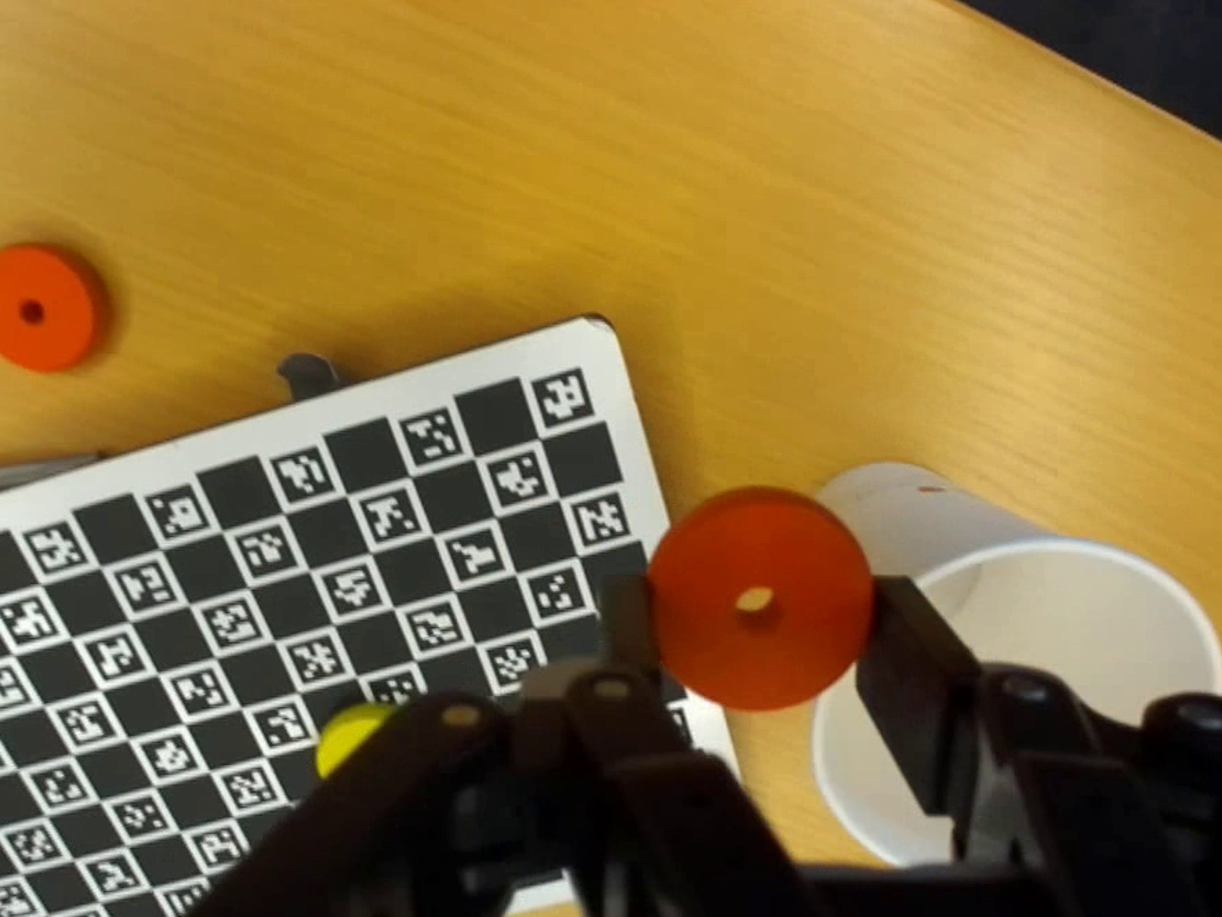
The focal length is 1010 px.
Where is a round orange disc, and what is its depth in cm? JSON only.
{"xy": [35, 292], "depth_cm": 29.0}
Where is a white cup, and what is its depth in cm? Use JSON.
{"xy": [1059, 605], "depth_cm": 28.2}
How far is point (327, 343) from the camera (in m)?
0.305
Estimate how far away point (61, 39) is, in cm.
27.9
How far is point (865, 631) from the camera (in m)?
0.158
